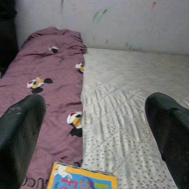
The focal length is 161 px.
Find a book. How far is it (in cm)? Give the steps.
Position in the image: (82, 179)
Edge pixels: (50, 175), (114, 175)
Size in pixels = 114 − 50 = 64 px
Physical size ≈ 17.4 cm
Depth = focal length × physical size / size in pixels = 161 × 17.4 / 64 = 43.8 cm
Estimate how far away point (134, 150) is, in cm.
53.8
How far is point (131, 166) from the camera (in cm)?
48.8
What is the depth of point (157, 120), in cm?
8.6
